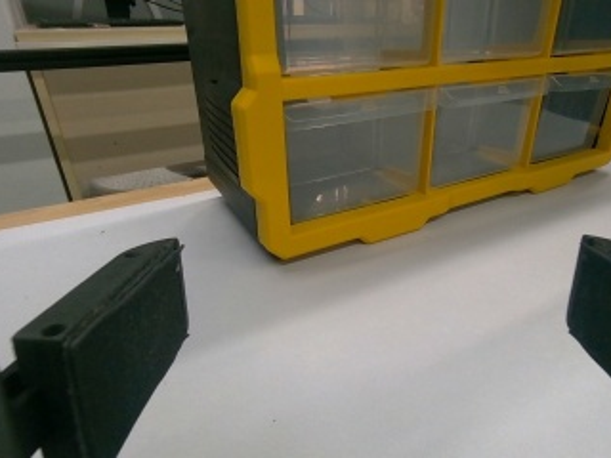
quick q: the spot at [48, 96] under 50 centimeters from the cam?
No

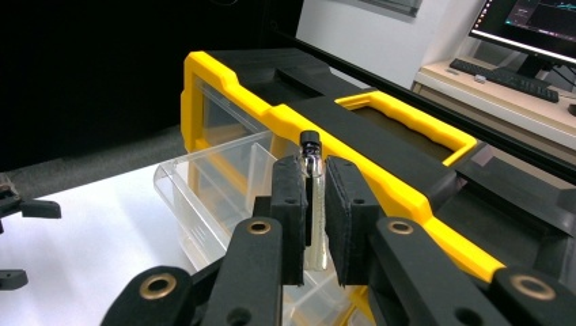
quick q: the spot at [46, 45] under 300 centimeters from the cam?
Yes

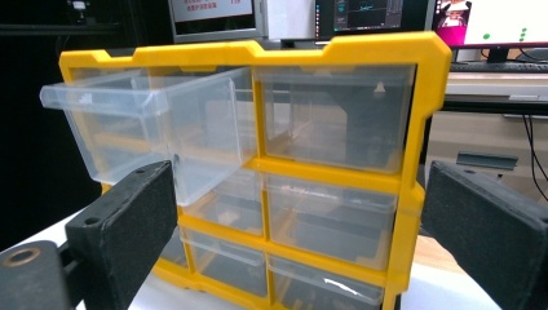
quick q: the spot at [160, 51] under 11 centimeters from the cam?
No

